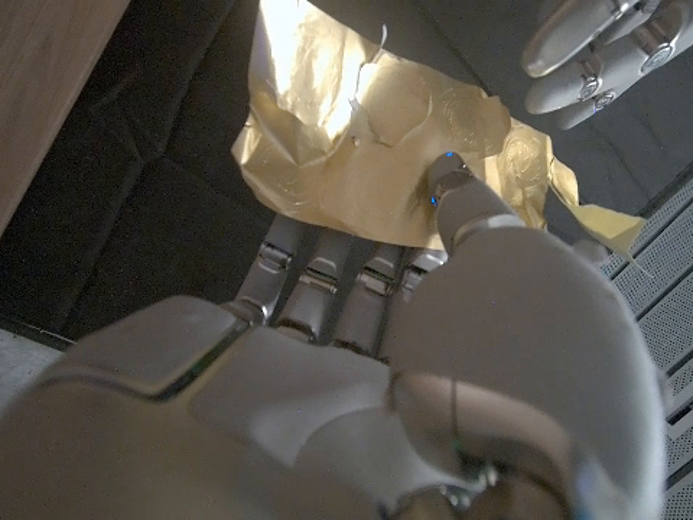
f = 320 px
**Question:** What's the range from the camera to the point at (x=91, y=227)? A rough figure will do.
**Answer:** 56 centimetres

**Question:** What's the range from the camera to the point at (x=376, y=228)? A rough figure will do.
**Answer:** 13 centimetres

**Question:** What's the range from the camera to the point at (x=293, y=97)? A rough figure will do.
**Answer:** 12 centimetres

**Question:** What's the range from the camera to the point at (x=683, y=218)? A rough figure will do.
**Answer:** 117 centimetres

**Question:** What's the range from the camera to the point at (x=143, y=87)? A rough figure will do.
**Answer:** 49 centimetres

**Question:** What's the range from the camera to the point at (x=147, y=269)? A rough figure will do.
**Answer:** 59 centimetres

